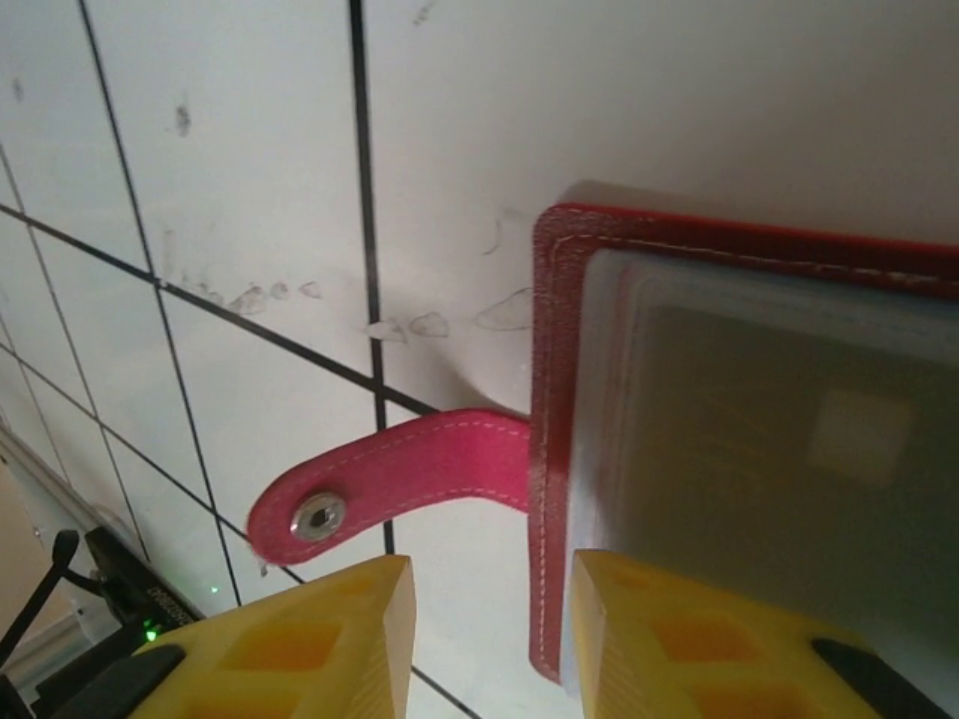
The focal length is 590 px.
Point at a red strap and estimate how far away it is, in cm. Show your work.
Location: (406, 471)
Endpoints: (250, 515), (528, 451)
Size in pixels = sqrt((528 - 250)**2 + (515 - 451)**2) = 285 px
Actual size ~ 5.1 cm
Distance from the camera = focal length * actual size / size in pixels = 590 * 5.1 / 285 = 10.6 cm
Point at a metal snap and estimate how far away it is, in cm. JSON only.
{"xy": [319, 517], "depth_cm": 10.6}
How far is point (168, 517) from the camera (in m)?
0.28
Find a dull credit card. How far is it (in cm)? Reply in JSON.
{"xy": [781, 495], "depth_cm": 7.6}
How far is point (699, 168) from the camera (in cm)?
7.5
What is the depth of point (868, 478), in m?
0.07
